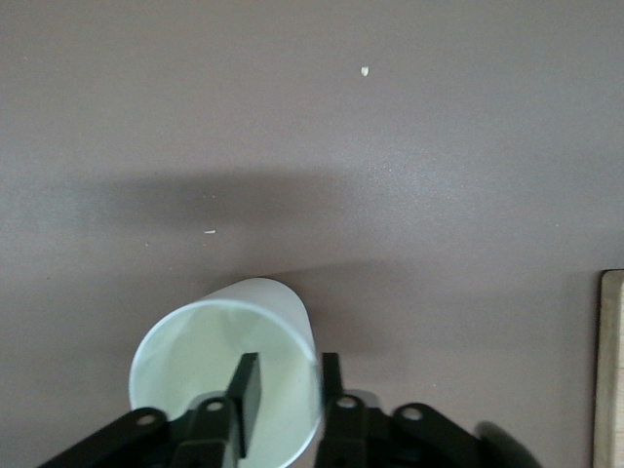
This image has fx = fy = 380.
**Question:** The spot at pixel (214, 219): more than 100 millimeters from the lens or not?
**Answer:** Yes

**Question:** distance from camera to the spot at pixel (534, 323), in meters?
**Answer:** 0.221

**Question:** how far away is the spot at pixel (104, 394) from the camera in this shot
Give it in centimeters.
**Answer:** 23.1

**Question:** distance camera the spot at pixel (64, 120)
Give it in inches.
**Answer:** 8.5

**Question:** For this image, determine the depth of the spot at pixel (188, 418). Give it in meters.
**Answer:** 0.118

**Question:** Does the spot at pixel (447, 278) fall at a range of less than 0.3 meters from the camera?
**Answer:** Yes

